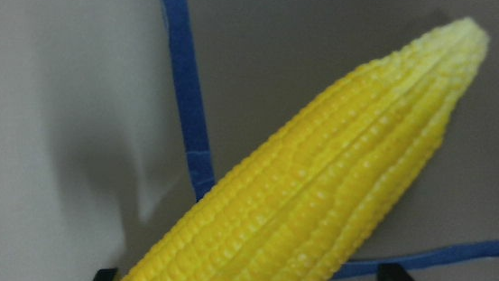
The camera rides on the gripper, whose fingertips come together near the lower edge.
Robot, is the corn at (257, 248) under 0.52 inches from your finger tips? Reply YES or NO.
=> NO
